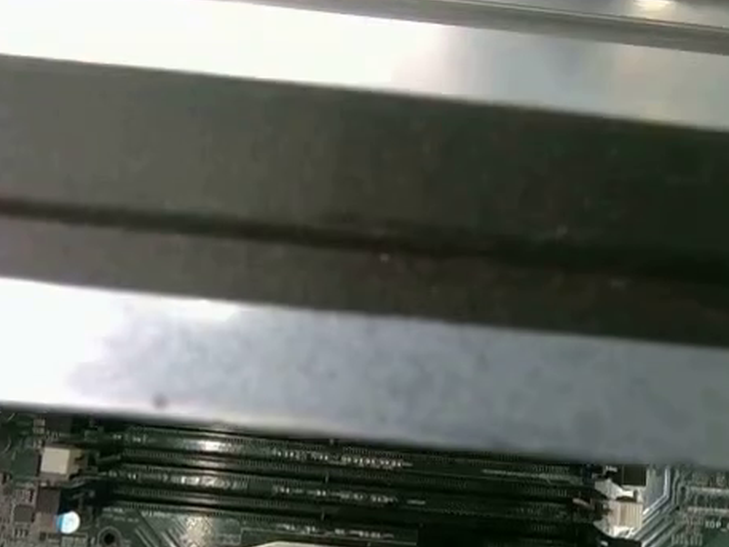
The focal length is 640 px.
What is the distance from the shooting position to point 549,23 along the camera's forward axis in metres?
0.221

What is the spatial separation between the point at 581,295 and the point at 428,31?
0.207 meters

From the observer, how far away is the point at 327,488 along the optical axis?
0.572 feet

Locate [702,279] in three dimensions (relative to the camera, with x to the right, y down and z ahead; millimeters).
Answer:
(18, 0, 33)

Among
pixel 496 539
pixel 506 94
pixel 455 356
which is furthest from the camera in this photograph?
pixel 506 94

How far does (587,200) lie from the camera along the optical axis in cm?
3.3

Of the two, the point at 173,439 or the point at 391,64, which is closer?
the point at 173,439

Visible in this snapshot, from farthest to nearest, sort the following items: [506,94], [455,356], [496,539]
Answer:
1. [506,94]
2. [496,539]
3. [455,356]

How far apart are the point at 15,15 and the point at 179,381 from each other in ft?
0.784

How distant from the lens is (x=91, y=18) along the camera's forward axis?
0.226 metres

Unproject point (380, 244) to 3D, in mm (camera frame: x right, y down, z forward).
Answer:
(1, -1, 34)

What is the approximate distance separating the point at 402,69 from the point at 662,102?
0.090 meters

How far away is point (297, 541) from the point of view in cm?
17.3

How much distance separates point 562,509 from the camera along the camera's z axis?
17.0 cm

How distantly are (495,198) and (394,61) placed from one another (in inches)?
7.82

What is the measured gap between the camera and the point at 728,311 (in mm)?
33

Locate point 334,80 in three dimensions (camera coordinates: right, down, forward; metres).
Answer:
(-0.010, -0.065, 0.219)

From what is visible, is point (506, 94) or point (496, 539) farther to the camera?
point (506, 94)

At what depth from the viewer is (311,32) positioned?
0.223 meters

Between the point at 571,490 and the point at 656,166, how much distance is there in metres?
0.158

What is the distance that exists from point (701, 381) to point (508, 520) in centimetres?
15.4

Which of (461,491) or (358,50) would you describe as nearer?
(461,491)

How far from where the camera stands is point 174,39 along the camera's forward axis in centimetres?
22.3
